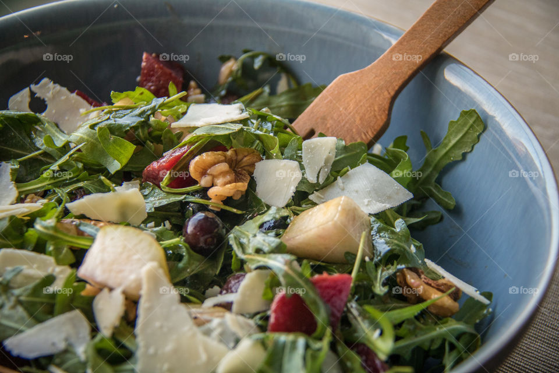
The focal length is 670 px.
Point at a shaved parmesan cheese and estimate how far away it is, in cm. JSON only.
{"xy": [365, 190], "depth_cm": 26.3}
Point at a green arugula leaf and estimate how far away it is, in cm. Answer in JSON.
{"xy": [445, 155], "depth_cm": 28.0}
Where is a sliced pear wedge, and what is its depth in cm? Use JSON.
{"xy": [329, 231], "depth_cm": 23.2}
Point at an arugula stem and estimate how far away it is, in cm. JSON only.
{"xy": [214, 204], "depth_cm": 25.0}
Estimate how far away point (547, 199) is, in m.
0.227
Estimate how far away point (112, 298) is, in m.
0.210
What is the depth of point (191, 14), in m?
0.333
